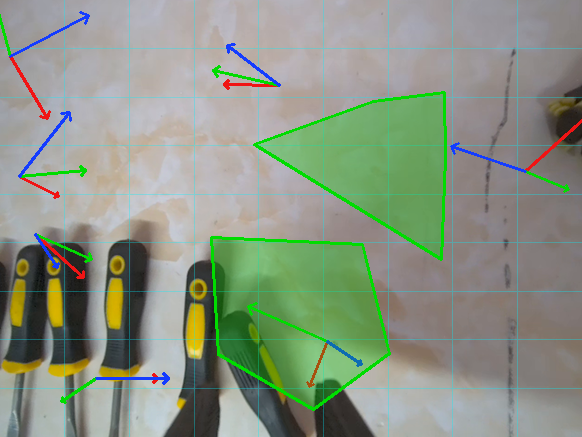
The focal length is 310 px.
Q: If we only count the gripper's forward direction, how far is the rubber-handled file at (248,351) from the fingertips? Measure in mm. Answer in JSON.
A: {"answer_mm": 31}
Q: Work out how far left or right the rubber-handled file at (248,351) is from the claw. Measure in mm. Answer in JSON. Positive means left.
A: {"left_mm": 6}
